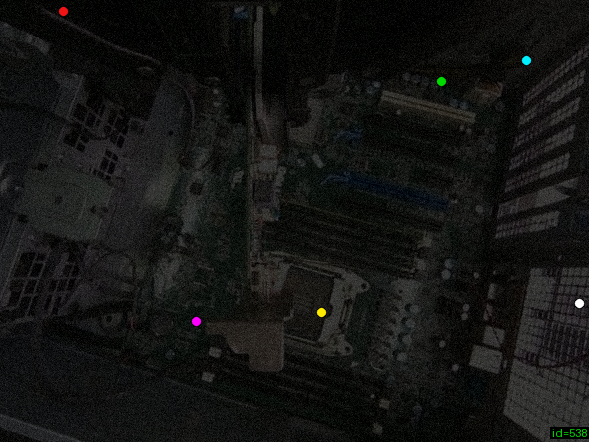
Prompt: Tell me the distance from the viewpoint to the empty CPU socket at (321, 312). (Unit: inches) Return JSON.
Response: {"estimate_in": 13.1}

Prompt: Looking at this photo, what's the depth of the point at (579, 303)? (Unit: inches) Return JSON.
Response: {"estimate_in": 9.4}

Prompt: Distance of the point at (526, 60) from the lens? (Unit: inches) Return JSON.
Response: {"estimate_in": 12.3}

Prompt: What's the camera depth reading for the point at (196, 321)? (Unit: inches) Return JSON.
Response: {"estimate_in": 13.2}

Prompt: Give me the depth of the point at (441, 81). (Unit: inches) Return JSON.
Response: {"estimate_in": 14.1}

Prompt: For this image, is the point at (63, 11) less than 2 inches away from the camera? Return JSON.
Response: {"estimate": false}

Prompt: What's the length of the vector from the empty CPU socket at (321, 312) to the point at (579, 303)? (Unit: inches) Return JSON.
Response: {"estimate_in": 7.2}

